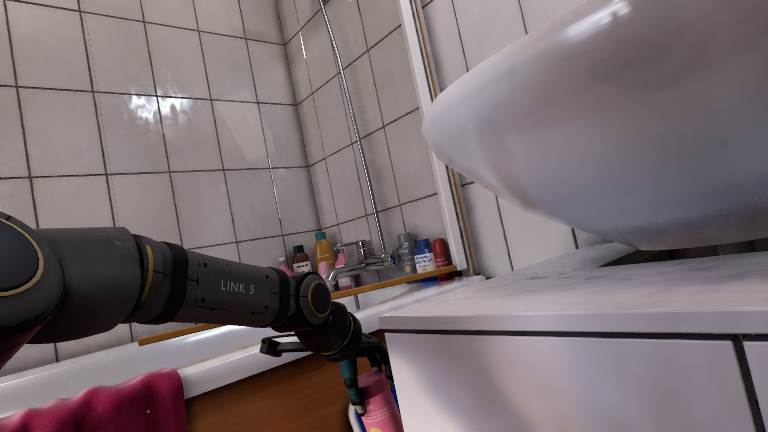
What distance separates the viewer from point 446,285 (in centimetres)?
98.9

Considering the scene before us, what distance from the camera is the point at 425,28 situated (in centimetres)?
113.3

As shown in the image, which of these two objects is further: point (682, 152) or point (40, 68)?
point (40, 68)

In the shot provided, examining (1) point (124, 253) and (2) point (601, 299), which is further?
(2) point (601, 299)

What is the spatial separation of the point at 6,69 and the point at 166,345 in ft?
2.649

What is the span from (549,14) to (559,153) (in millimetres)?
609

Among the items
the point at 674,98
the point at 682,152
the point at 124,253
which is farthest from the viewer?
the point at 682,152

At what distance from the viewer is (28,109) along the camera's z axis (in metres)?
1.126

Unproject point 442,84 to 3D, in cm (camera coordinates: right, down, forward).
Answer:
(14.9, -33.4, 111.8)

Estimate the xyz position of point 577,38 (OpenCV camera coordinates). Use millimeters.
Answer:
(148, -135, 336)

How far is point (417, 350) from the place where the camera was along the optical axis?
1.571 feet

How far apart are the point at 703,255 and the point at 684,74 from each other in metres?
0.554

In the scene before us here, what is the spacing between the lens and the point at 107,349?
44.07 inches

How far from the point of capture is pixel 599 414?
1.096 ft

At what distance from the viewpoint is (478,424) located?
425 mm

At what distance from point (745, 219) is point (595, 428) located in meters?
0.269

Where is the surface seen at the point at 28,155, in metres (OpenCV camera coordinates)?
(-0.895, -0.152, 1.109)

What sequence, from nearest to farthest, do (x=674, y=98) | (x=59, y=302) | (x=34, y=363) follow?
1. (x=59, y=302)
2. (x=674, y=98)
3. (x=34, y=363)

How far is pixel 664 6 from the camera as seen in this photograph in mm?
297

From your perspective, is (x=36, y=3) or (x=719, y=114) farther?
(x=36, y=3)

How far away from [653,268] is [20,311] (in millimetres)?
523

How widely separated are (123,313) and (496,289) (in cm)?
39.8

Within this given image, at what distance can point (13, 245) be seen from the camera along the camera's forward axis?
0.237m
